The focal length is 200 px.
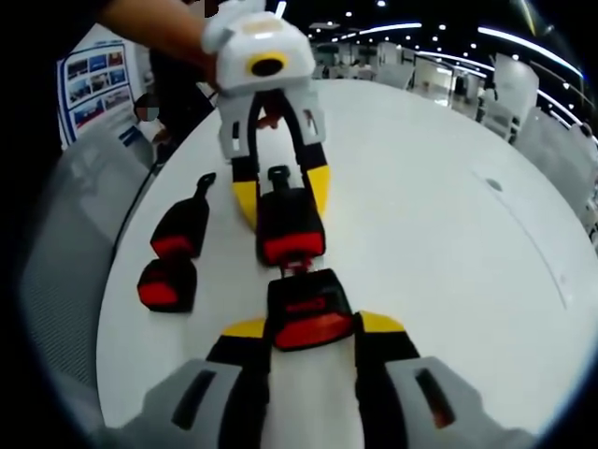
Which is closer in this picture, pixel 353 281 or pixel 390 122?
pixel 353 281

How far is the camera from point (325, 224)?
0.606ft

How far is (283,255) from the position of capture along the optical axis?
0.462 ft

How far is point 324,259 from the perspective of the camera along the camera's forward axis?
15.9cm

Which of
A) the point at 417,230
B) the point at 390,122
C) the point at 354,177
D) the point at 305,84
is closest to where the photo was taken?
the point at 305,84

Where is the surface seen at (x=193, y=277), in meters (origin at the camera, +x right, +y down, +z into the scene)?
(-0.093, 0.039, 0.142)

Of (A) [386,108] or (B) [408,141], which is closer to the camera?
(B) [408,141]

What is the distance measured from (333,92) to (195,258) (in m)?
0.874

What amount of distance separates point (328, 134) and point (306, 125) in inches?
8.26

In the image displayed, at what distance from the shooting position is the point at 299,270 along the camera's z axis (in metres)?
0.142

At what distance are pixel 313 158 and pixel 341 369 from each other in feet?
0.533

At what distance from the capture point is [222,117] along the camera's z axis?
0.137 meters

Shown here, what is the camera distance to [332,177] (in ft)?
0.777

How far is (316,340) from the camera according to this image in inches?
3.91

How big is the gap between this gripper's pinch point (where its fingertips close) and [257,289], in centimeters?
4.8

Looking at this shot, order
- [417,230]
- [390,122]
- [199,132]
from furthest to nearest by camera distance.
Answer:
[199,132], [390,122], [417,230]

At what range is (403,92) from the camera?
856 millimetres

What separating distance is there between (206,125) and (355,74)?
5510mm

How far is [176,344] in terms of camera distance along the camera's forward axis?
111 millimetres

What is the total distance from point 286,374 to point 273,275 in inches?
3.02

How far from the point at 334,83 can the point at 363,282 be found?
129.4 cm

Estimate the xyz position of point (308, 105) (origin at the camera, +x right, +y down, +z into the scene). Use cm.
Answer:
(0.3, -10.9, 14.8)

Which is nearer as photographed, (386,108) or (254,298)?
(254,298)

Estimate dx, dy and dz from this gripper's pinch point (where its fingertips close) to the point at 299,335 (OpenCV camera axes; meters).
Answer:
(-0.008, -0.004, -0.027)

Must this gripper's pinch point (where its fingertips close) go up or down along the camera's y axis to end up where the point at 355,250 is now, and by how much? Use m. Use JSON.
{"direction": "up", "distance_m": 0.045}

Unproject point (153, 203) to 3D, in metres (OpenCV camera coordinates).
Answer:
(-0.238, -0.042, 0.241)

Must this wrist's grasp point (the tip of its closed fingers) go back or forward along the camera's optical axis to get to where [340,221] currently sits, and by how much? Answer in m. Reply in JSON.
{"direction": "forward", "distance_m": 0.061}
